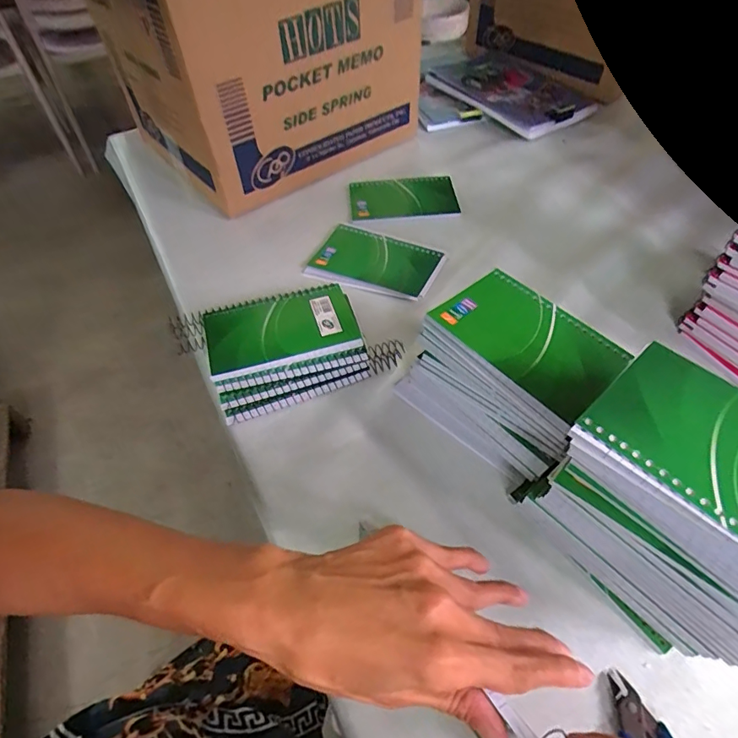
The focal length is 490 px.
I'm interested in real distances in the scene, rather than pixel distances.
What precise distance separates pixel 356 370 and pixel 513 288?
0.486 feet

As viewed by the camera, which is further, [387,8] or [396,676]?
[387,8]

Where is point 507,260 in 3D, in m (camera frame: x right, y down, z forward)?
(0.152, -0.120, 0.538)

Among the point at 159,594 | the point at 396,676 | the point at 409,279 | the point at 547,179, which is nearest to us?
the point at 396,676

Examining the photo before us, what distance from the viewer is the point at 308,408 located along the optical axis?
0.42 meters

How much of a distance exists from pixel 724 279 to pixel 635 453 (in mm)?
261

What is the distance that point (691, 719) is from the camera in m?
0.28

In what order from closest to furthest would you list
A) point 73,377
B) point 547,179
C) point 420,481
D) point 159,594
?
point 159,594, point 420,481, point 547,179, point 73,377

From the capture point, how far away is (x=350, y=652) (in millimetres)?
210

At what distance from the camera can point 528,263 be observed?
53.8 cm

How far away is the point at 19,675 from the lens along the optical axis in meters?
1.06

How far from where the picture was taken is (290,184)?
0.62 meters

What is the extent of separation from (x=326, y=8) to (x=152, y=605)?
0.57 metres

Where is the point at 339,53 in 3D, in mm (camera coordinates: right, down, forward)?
(-33, -358, 555)

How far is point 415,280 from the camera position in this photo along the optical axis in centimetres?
52.6

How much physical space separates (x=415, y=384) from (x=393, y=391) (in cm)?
2.1

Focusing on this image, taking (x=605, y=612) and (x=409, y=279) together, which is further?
(x=409, y=279)

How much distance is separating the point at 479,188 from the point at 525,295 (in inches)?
12.53

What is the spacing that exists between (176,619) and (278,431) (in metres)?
0.19

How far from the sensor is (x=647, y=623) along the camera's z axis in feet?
1.01

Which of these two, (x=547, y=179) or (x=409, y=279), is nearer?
(x=409, y=279)

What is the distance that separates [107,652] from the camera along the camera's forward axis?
1120 mm

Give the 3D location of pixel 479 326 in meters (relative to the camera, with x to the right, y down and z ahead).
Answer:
(0.081, -0.031, 0.358)
